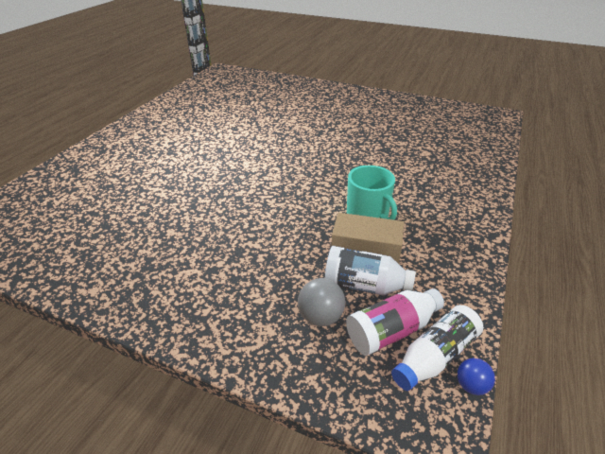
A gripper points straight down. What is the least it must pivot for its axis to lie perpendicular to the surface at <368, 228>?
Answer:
0°
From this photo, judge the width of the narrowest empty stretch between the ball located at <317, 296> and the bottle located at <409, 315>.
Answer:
1.0 centimetres
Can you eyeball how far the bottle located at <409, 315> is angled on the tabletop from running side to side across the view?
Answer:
28°
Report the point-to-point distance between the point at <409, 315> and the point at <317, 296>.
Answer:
12.4 centimetres
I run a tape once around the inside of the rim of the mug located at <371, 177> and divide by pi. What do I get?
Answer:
7.3 centimetres
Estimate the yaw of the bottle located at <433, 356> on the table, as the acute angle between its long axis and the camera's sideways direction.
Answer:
40°
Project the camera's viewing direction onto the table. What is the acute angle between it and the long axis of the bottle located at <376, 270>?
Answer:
74°
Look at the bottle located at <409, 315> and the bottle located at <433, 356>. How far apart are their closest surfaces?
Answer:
0.7 centimetres
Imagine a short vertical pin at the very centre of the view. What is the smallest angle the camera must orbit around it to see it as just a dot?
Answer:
50°
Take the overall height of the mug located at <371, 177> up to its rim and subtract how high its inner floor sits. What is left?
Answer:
7.4 centimetres
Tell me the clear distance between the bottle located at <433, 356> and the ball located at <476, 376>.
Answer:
1.0 centimetres
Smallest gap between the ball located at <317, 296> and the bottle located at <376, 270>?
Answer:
1.6 centimetres
